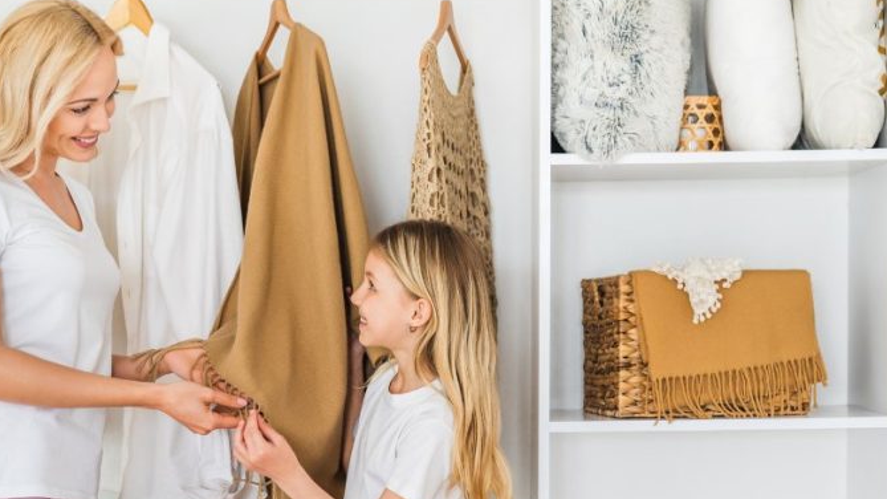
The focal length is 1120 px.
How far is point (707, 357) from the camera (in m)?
1.909
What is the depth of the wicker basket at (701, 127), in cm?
193.9
